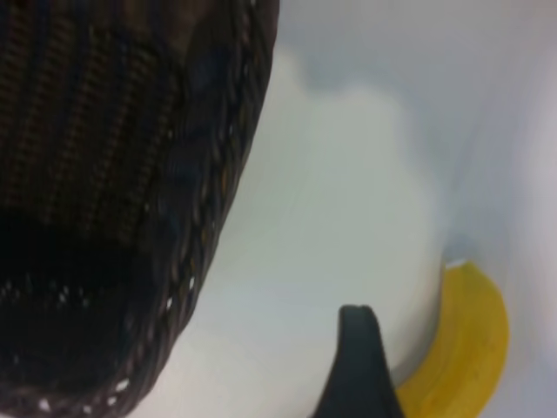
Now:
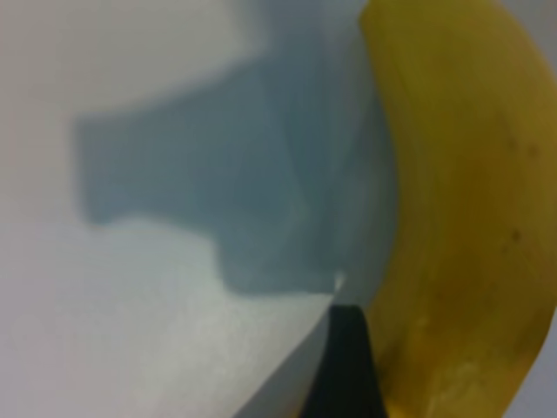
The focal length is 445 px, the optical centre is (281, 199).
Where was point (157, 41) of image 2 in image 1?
[358, 242]
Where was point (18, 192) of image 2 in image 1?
[276, 281]
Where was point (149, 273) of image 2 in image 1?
[312, 337]
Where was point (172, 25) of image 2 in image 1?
[366, 239]
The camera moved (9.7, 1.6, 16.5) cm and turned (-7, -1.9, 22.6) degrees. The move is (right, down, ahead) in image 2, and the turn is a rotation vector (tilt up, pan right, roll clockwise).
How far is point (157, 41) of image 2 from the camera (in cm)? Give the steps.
Match in image 1: (358, 242)
Lens distortion: small
With the camera's turn undone = (358, 242) rotated by (7, 1.9, -22.6) degrees = (373, 153)
Disparity in x = 373 − 157 = 216 px
Pixels from centre = 373 − 281 = 92 px
Depth = (focal length × move right − pixels from centre × move ahead) ÷ disparity = (445 × 9.7 − 92 × 16.5) ÷ 216 = (4316.5 − 1518) ÷ 216 = 2798.5 ÷ 216 = 13.0 cm
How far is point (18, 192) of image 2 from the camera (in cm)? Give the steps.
Match in image 1: (276, 281)
Lens distortion: small
With the camera's turn undone = (276, 281) rotated by (7, 1.9, -22.6) degrees = (311, 220)
Disparity in x = 311 − 18 = 293 px
Pixels from centre = 311 − 281 = 30 px
Depth = (focal length × move right − pixels from centre × move ahead) ÷ disparity = (445 × 9.7 − 30 × 16.5) ÷ 293 = (4316.5 − 495) ÷ 293 = 3821.5 ÷ 293 = 13.0 cm
